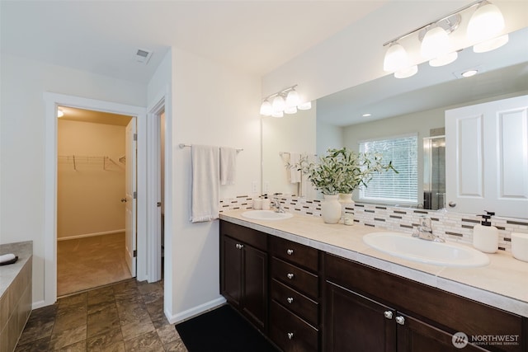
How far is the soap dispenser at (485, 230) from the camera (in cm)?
108.6
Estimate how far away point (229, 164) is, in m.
2.236
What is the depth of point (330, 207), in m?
1.718
